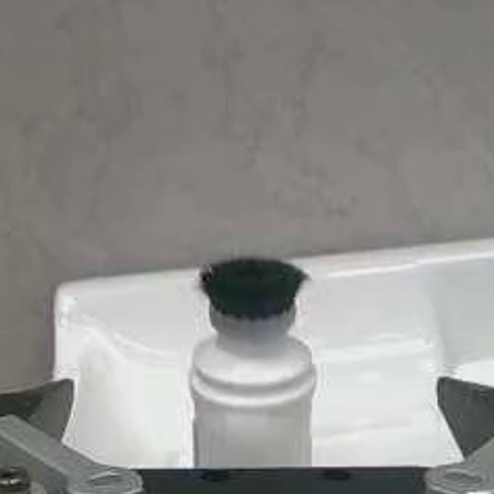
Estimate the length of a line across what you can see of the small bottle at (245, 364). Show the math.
Actual size ~ 3.6 cm
Endpoints: (193, 364), (312, 364)
Size in pixels = 312 - 193 = 119 px
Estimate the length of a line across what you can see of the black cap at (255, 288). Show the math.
Actual size ~ 2.8 cm
Endpoints: (204, 288), (298, 288)
Size in pixels = 298 - 204 = 94 px
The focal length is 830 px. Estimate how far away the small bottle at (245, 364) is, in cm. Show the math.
Distance from the camera = focal length * actual size / size in pixels = 830 * 3.6 / 119 = 25.1 cm
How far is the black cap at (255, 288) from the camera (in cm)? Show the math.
Distance from the camera = focal length * actual size / size in pixels = 830 * 2.8 / 94 = 24.7 cm
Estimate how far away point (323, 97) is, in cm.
46.0
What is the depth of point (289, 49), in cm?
45.1
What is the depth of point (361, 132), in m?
0.467
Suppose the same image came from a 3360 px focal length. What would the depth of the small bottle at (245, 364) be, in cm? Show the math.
Distance from the camera = focal length * actual size / size in pixels = 3360 * 3.6 / 119 = 101.6 cm
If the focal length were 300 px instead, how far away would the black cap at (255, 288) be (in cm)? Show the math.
Distance from the camera = focal length * actual size / size in pixels = 300 * 2.8 / 94 = 8.9 cm
